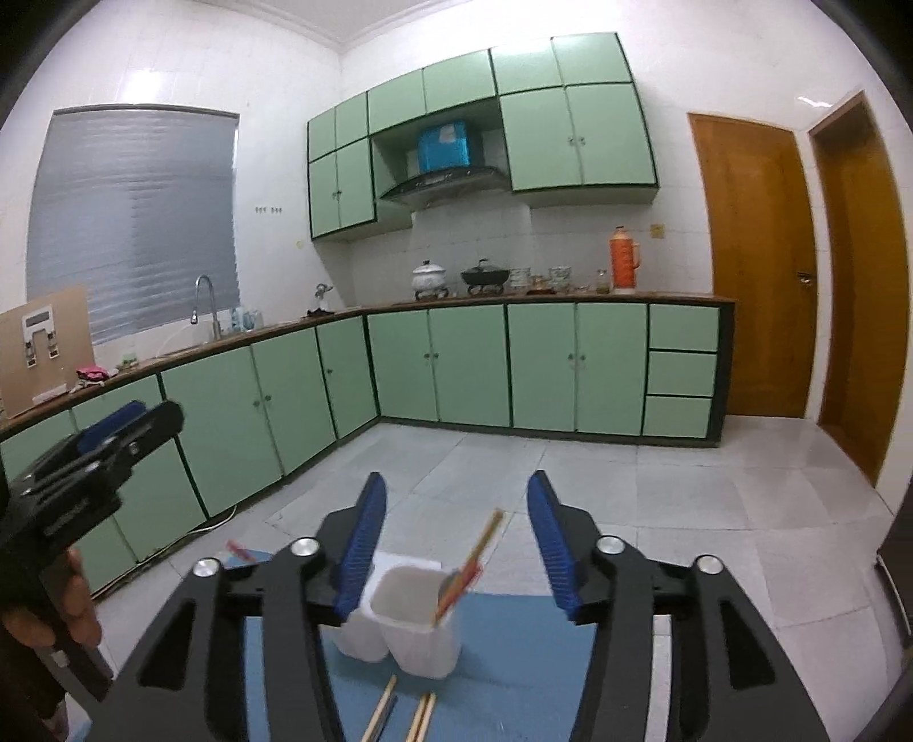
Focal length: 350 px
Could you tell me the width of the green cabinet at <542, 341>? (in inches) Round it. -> 14 inches
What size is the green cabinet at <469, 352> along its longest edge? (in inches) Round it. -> 27 inches
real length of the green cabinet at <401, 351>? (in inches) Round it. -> 27 inches
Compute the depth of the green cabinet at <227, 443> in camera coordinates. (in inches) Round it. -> 52 inches
